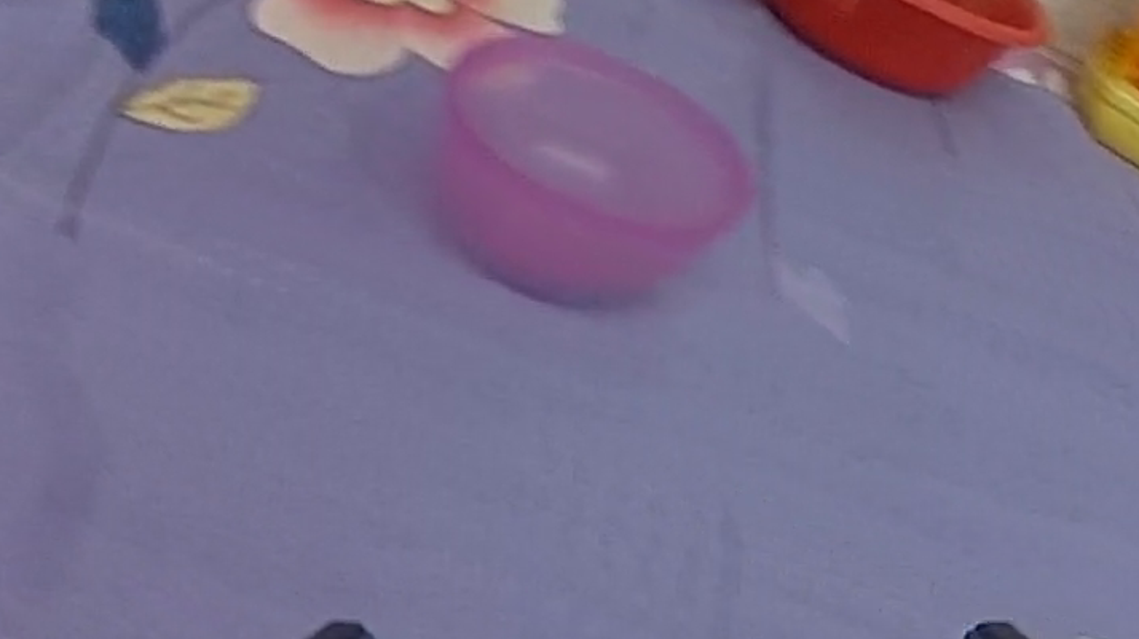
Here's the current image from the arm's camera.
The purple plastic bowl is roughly 8.4 centimetres across.
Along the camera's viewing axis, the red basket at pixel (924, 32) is 57.7 centimetres out.
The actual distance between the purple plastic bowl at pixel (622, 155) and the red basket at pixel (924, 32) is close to 24.6 centimetres.
